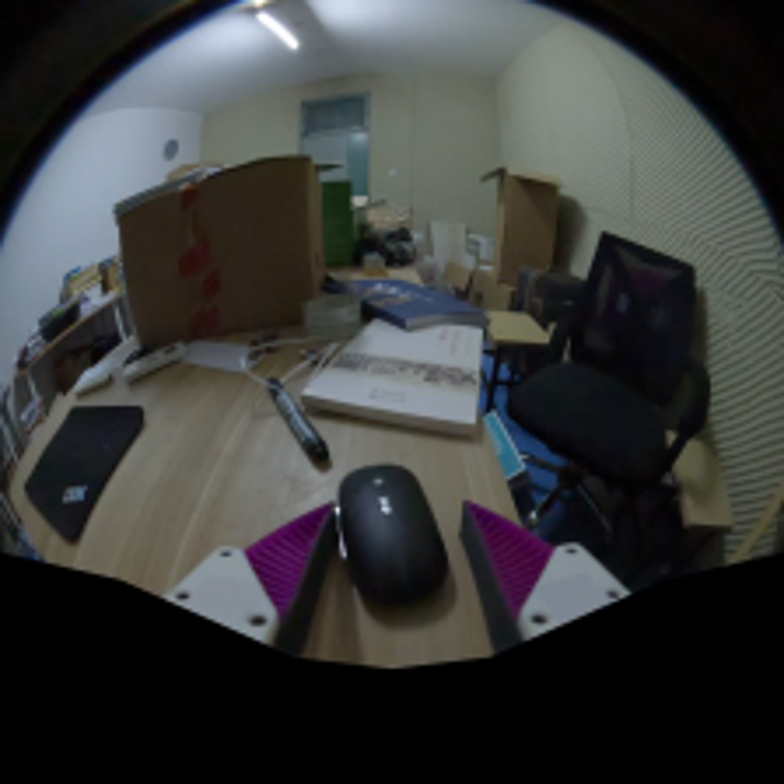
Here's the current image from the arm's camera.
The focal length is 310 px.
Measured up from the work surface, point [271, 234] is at 165 millimeters.
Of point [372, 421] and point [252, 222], point [252, 222] is higher.
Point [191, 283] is 109 millimeters above the work surface.
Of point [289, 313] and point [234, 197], point [289, 313] is lower.
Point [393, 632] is 0 millimeters above the work surface.
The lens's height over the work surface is 183 millimeters.
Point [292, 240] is 149 millimeters above the work surface.
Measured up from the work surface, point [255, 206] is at 219 millimeters.
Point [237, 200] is 238 millimeters above the work surface.
